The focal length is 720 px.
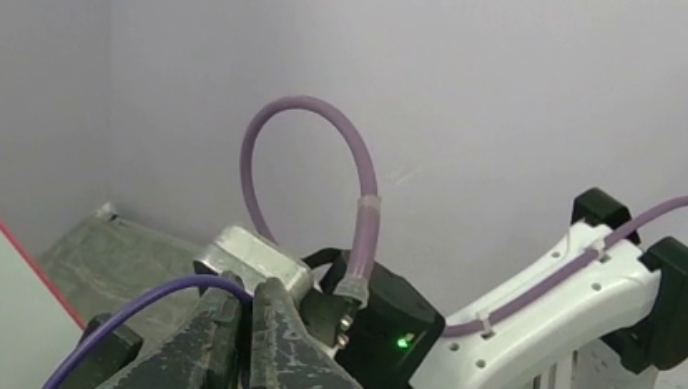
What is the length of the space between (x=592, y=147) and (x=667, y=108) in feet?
0.299

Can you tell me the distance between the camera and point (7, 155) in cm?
86.9

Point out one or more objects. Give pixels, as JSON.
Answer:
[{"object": "purple cable", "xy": [115, 321]}]

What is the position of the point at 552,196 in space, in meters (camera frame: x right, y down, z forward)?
(0.263, 0.003, 0.939)

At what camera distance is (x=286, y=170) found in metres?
1.033

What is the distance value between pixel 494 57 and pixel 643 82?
167 millimetres

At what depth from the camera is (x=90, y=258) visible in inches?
40.15

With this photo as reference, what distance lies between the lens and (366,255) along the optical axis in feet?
1.154

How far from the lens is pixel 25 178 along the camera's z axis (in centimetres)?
92.0

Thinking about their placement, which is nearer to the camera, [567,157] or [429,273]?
[567,157]

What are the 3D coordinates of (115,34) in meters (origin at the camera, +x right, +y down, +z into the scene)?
(-0.329, -0.230, 1.007)

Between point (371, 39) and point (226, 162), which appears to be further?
point (226, 162)

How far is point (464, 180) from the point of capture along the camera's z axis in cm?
96.2

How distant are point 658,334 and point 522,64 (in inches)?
17.34

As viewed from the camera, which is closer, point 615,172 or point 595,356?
point 595,356

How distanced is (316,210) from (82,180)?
35.9 cm

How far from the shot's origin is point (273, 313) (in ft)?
0.382

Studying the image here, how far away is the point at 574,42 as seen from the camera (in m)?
0.841
